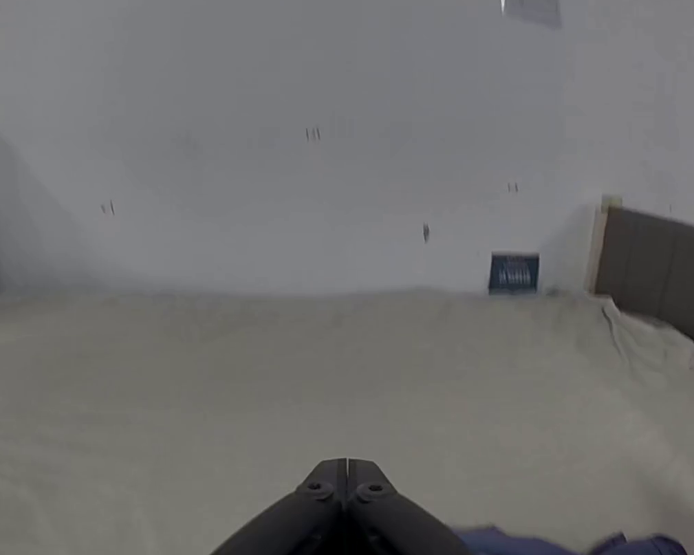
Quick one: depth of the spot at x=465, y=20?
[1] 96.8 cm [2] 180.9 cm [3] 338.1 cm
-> [1]
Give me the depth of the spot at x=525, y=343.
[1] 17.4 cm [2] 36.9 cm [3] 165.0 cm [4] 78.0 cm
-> [4]
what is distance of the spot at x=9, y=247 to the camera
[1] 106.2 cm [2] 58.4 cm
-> [1]
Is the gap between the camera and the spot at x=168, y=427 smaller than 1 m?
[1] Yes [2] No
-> [1]
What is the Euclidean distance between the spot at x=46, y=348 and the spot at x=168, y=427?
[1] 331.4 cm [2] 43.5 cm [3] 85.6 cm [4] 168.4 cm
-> [2]
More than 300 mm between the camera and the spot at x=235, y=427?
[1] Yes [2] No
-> [1]
